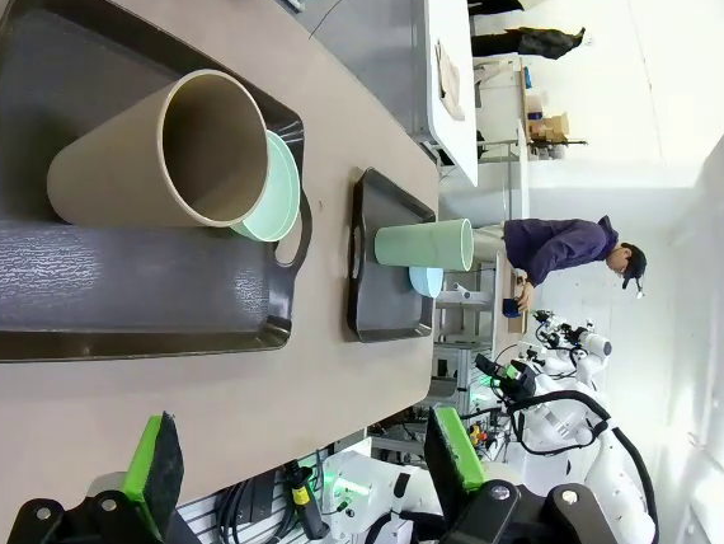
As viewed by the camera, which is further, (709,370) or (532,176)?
(532,176)

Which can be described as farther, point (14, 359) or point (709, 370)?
point (709, 370)

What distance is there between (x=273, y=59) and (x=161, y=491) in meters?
0.55

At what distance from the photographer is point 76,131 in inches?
11.99

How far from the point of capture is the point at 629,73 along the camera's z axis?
12.522 feet

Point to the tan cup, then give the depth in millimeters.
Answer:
(159, 156), 202 millimeters

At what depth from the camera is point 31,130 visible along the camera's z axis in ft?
0.88

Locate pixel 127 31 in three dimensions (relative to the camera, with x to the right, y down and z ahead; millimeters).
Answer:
(-199, -210, 324)

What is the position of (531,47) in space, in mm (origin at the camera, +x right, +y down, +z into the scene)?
(1768, -2317, 4171)

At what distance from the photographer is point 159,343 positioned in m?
0.38

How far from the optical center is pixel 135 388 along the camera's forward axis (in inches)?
14.45

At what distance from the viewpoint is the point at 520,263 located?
2.52 meters

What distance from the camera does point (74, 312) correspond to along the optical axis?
310 millimetres

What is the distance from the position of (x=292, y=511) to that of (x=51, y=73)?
83.9 cm

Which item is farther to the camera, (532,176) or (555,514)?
(532,176)

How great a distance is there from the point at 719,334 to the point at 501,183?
7.756ft

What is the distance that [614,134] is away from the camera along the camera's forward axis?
3.90 meters

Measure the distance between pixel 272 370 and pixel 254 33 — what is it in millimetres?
419
